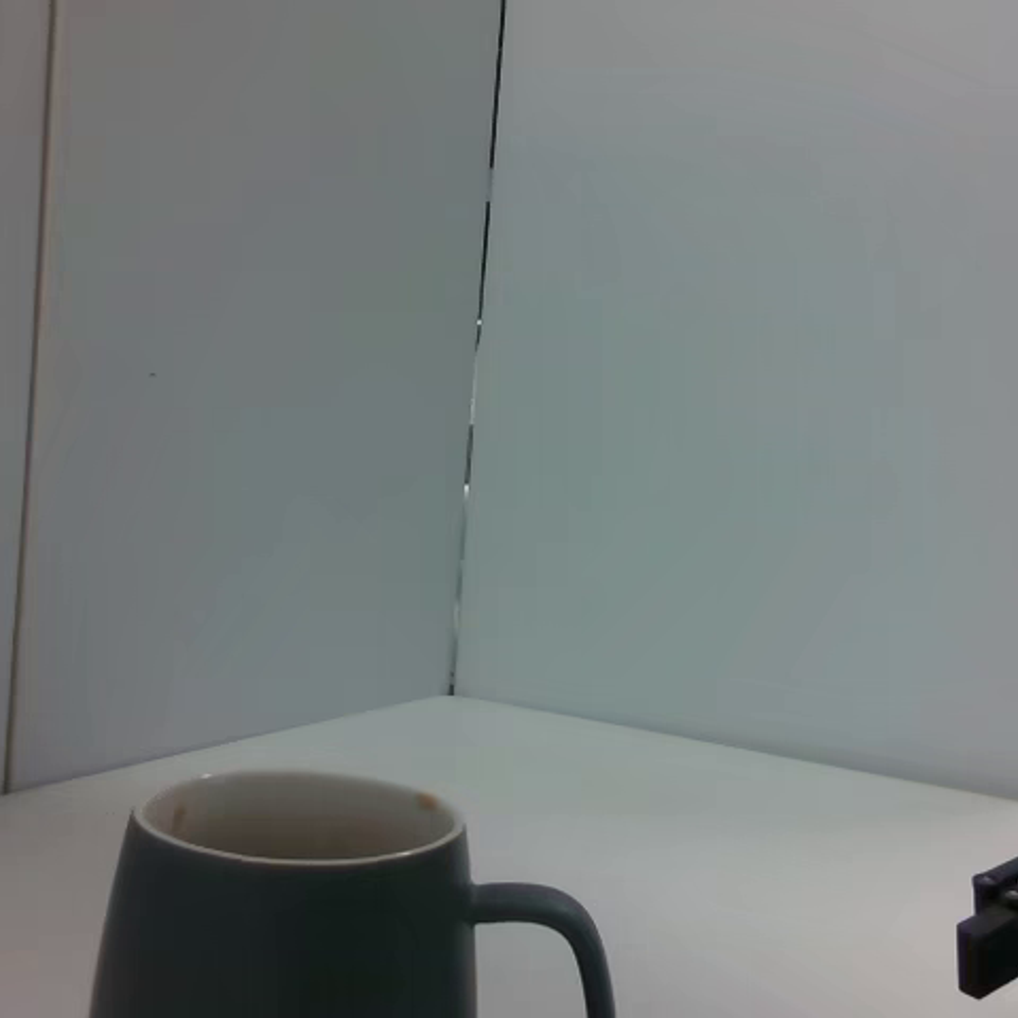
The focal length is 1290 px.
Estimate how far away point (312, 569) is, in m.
0.81
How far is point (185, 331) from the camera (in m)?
0.69
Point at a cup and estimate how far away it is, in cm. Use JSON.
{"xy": [300, 898], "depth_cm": 25.9}
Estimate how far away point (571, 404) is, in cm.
93.1
